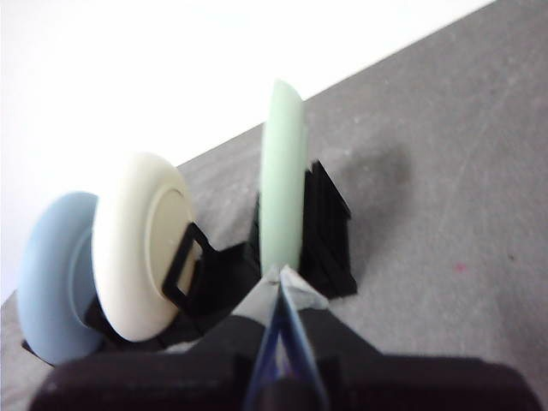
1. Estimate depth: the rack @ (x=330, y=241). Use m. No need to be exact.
about 0.34 m
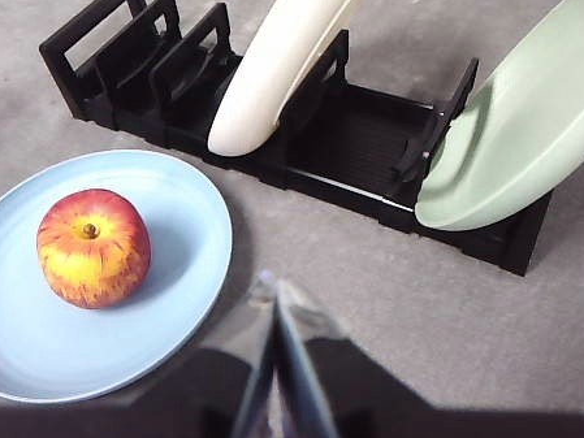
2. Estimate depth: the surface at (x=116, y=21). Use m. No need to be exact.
about 0.60 m
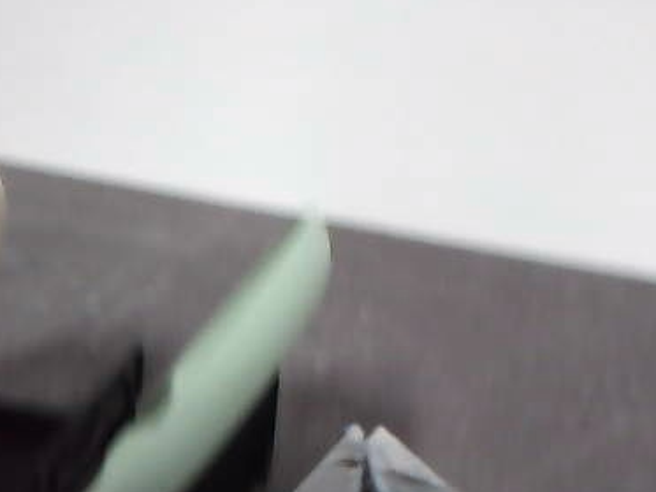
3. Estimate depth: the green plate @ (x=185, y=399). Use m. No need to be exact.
about 0.27 m
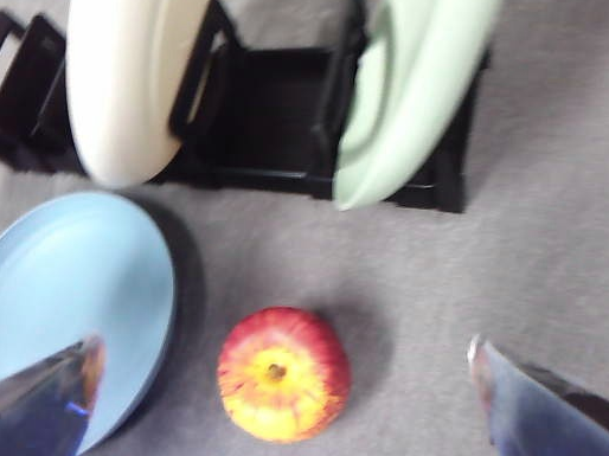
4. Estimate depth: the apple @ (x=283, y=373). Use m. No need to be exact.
about 0.27 m
